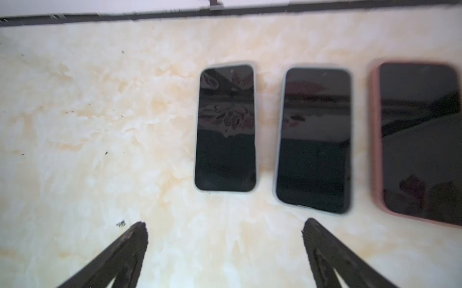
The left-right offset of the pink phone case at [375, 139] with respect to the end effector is 155 mm right.
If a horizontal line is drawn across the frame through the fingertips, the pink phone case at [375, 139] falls above it.
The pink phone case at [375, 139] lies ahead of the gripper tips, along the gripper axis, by 82 mm.
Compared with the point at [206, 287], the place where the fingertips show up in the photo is higher.
